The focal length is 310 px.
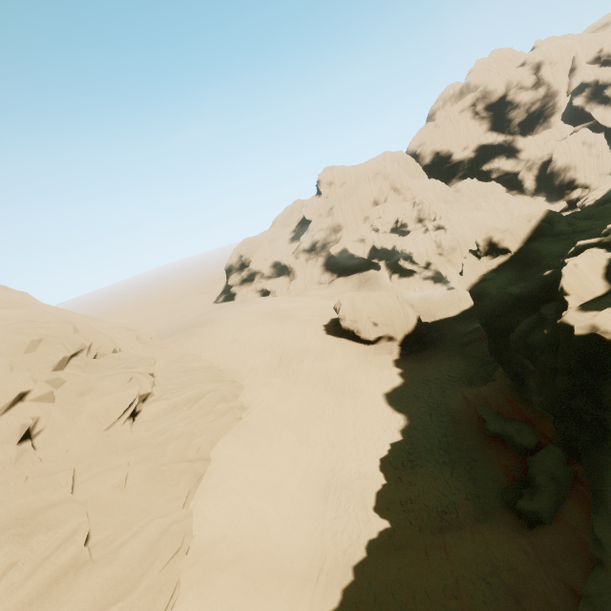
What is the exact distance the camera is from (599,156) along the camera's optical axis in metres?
75.8

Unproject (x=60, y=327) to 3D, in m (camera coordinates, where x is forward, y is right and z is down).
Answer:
(15.72, -12.60, 1.15)

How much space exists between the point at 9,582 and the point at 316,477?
13522mm

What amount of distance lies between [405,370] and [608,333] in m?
19.7

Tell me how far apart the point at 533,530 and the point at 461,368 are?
15153 millimetres

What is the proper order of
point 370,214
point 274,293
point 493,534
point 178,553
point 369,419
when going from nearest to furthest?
point 178,553 → point 493,534 → point 369,419 → point 370,214 → point 274,293

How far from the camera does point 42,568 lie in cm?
812

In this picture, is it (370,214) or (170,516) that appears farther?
(370,214)

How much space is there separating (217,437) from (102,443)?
6.06 m

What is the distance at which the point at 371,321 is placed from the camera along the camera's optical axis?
1314 inches

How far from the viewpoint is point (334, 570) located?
1296cm

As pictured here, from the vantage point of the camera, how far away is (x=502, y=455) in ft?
54.4

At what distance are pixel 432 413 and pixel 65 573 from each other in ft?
68.0

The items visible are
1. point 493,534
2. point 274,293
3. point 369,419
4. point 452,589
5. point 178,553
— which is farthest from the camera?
point 274,293

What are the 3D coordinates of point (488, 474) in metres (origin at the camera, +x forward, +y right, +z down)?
(16.28, 9.74, 8.98)

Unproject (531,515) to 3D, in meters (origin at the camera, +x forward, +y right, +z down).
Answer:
(12.78, 9.45, 8.77)

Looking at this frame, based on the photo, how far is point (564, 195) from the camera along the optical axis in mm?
76875

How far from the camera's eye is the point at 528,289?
17031mm

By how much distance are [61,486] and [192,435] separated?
6.69 meters

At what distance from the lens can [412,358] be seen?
98.5ft

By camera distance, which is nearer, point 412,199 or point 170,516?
point 170,516

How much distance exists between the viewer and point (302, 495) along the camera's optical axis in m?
16.8

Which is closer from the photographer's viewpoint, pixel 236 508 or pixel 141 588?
pixel 141 588
